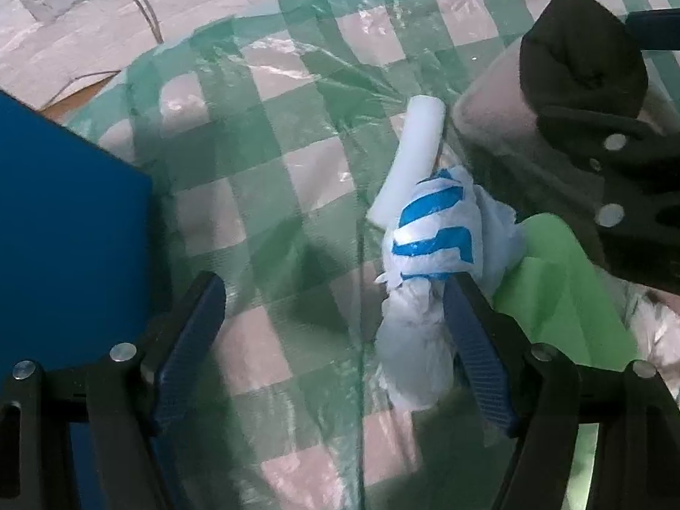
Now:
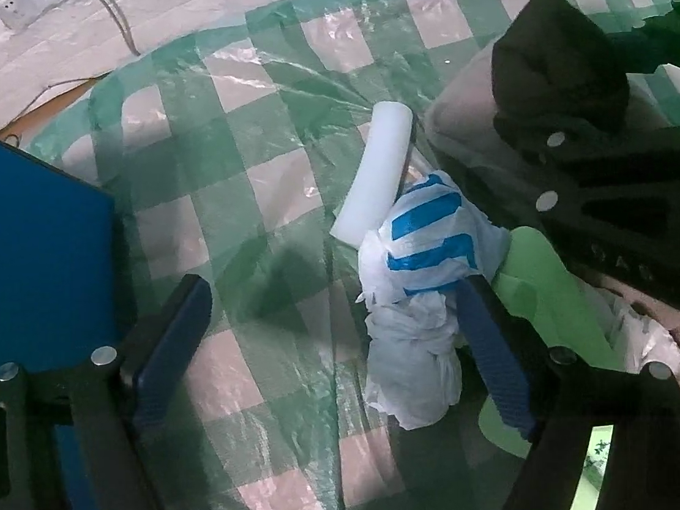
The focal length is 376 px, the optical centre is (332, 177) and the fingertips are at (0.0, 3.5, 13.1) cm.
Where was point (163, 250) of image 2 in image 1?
[199, 229]
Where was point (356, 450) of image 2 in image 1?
[379, 428]
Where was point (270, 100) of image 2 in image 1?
[306, 90]
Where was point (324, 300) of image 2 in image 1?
[354, 279]
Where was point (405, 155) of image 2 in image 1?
[438, 146]
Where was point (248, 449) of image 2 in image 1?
[273, 424]
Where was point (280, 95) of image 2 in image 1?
[315, 85]
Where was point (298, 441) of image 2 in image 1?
[324, 416]
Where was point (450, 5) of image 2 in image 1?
[477, 5]
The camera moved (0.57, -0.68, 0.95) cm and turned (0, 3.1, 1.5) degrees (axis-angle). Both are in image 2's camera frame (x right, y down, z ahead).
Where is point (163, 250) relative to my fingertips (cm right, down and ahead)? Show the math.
Same point in image 1: (199, 229)
Lens distortion: too large to triangulate
Estimated depth ≈ 15.9 cm
Right of the camera ≈ -7.8 cm
Down from the camera ≈ 3.3 cm
Offset = (right, down, depth) − fingertips = (-7.8, 3.3, 15.9) − (0.0, 3.5, 13.1) = (-7.8, -0.2, 2.8) cm
Would the fingertips close on that exact spot? no
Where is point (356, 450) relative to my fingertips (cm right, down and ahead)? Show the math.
Same point in image 1: (379, 428)
Lens distortion: too large to triangulate
Estimated depth ≈ 12.8 cm
Right of the camera ≈ 1.0 cm
Down from the camera ≈ 11.5 cm
Offset = (right, down, depth) − fingertips = (1.0, 11.5, 12.8) − (0.0, 3.5, 13.1) = (1.0, 8.0, -0.3) cm
Would the fingertips close on that exact spot? no
